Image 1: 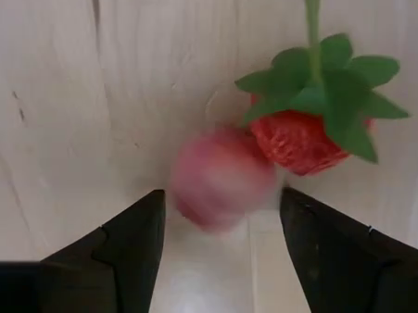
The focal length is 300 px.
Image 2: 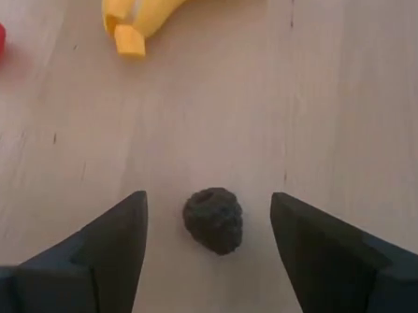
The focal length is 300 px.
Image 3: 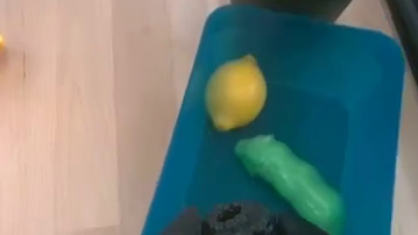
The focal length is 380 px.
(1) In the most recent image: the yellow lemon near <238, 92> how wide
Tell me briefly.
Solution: Somewhere near 4.5 cm.
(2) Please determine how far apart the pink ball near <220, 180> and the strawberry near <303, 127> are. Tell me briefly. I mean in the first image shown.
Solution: Around 2.9 cm.
